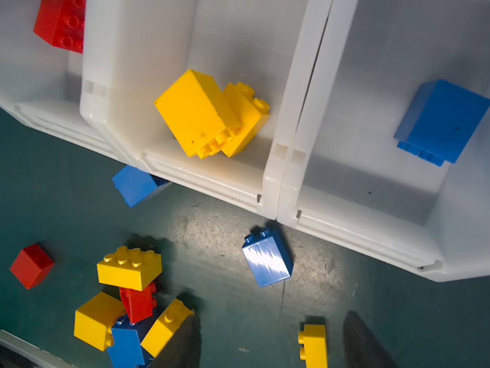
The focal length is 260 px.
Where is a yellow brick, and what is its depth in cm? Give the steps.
Location: (96, 317)
Edges: (77, 309), (111, 326)
Size in the image = sqrt((111 - 77)^2 + (326 - 309)^2) = 38 px
Real size: about 4.1 cm
Depth = focal length * real size / size in the image = 260 * 4.1 / 38 = 28.1 cm
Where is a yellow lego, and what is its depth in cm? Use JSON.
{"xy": [129, 268], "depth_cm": 23.7}
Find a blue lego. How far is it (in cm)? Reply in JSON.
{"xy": [445, 113], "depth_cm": 15.4}
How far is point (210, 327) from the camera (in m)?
0.269
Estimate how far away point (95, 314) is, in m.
0.265
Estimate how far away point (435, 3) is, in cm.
16.9
